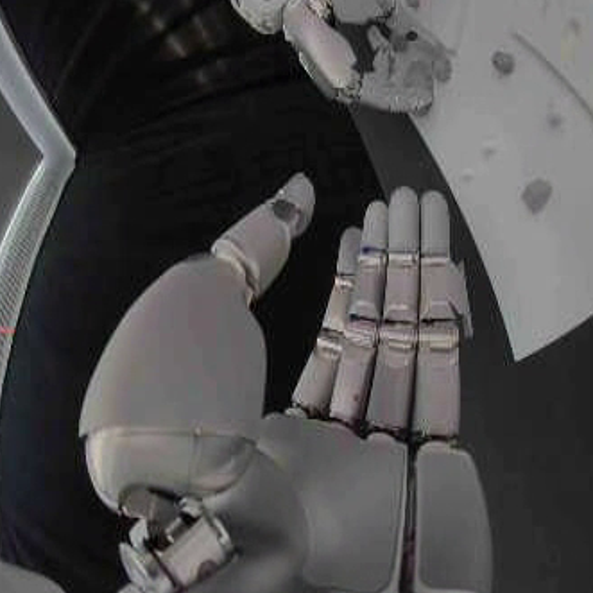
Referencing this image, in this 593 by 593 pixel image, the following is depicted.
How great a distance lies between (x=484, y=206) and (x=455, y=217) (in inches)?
2.70

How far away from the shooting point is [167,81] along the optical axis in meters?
1.22

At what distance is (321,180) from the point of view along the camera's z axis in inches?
39.34

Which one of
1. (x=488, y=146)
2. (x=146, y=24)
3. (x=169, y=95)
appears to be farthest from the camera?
(x=169, y=95)

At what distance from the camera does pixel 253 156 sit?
3.593 feet

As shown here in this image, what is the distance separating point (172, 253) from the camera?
0.88 m

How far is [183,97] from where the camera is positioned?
4.423ft

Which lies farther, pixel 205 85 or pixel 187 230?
pixel 205 85

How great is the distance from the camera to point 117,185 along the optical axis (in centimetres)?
110.9

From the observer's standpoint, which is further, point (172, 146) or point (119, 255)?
point (172, 146)

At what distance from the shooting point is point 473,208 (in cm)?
21.7

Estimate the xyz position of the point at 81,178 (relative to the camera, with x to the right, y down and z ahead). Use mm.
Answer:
(-1486, -642, 1191)

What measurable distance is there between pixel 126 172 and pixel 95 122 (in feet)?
1.94

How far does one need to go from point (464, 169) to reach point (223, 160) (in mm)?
1129

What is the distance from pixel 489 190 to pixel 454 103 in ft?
0.30

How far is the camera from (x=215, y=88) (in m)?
1.37

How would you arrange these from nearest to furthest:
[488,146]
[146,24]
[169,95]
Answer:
[488,146], [146,24], [169,95]

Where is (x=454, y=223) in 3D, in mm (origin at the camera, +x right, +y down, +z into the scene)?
(200, -71, 267)

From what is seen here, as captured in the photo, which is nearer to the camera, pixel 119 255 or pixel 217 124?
pixel 119 255

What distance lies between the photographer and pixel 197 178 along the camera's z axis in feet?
3.47

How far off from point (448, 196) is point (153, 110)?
186.5 centimetres

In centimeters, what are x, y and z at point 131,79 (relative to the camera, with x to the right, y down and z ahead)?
(-107.0, -113.6, 110.7)

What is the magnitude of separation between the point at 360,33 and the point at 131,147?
1.54 meters
